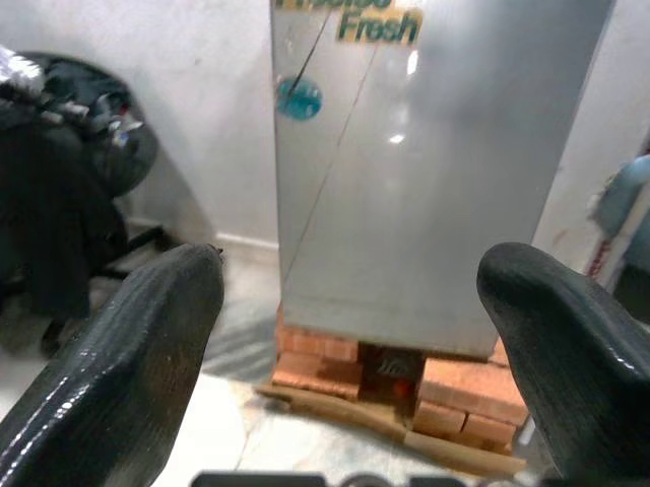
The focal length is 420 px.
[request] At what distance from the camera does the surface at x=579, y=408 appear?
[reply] about 0.068m
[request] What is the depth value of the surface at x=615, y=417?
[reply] about 0.061m
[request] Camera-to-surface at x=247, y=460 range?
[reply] about 0.907m
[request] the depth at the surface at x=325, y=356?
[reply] about 1.050m
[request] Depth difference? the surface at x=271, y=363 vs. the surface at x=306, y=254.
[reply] about 0.265m
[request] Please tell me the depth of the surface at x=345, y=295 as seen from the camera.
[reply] about 0.880m
